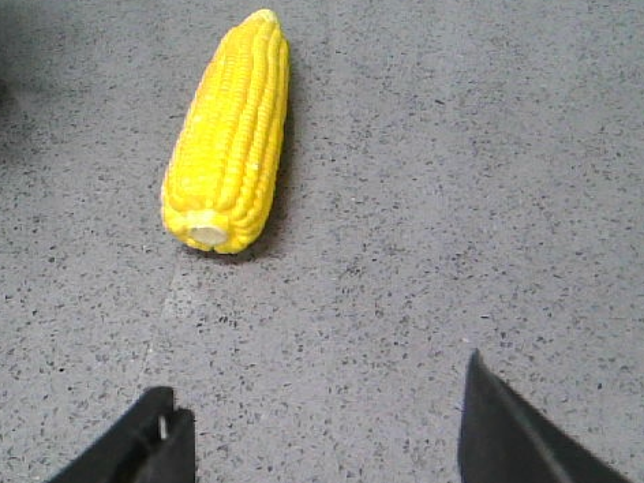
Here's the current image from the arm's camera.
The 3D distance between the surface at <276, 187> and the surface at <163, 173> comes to six centimetres.
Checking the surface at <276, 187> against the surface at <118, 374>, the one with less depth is the surface at <118, 374>.
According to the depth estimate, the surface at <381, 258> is thirty-two centimetres from the camera.
